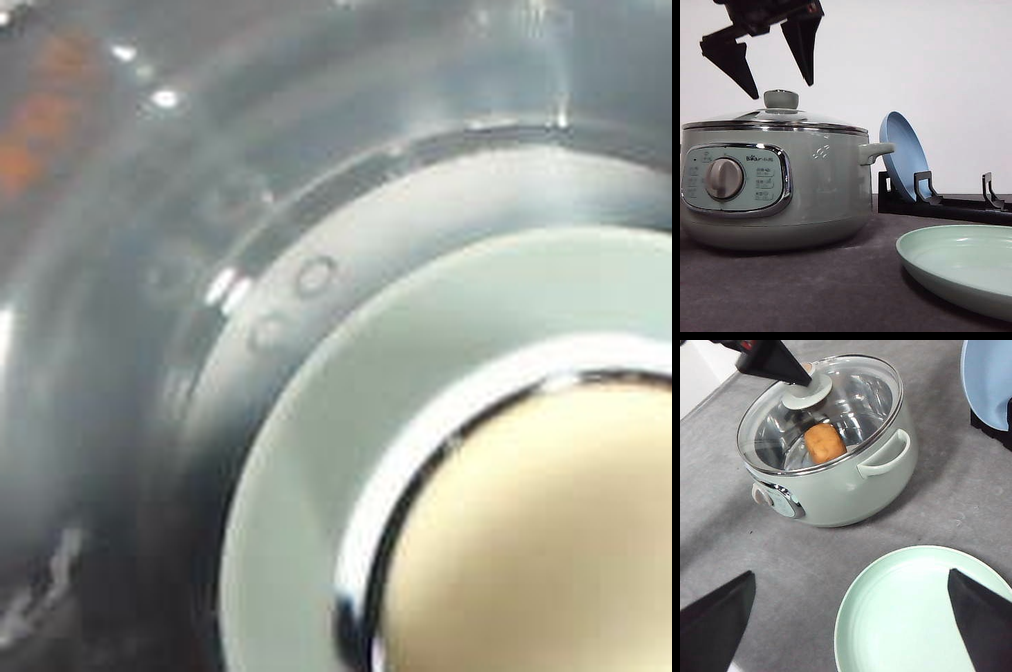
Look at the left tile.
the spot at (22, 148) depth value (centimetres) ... 21.1
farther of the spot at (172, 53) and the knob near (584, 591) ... spot at (172, 53)
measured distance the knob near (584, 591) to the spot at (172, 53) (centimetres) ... 11.2
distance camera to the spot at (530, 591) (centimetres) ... 12.8
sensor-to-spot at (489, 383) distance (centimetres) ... 13.1
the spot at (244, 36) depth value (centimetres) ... 21.7
